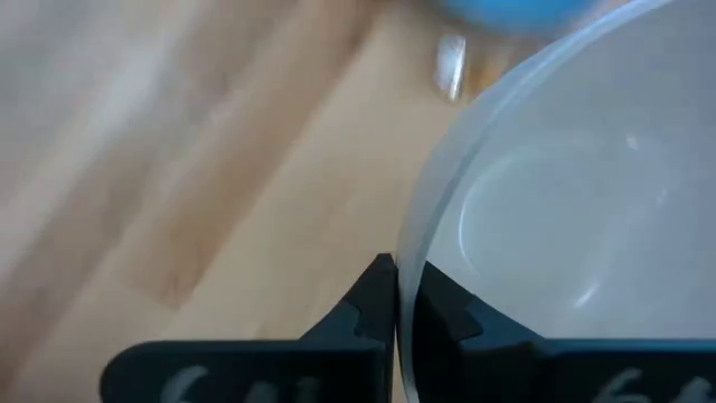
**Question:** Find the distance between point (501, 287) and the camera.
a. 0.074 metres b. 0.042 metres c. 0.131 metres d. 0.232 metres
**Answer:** c. 0.131 metres

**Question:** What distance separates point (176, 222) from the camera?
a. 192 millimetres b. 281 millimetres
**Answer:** a. 192 millimetres

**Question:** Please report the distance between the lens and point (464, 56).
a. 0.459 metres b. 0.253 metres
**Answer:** b. 0.253 metres

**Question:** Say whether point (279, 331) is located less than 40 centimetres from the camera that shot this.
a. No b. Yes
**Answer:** b. Yes

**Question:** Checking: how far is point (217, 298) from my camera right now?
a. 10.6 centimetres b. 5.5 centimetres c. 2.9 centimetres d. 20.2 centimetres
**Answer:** d. 20.2 centimetres

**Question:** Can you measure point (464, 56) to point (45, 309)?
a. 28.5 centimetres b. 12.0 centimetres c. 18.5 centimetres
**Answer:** a. 28.5 centimetres

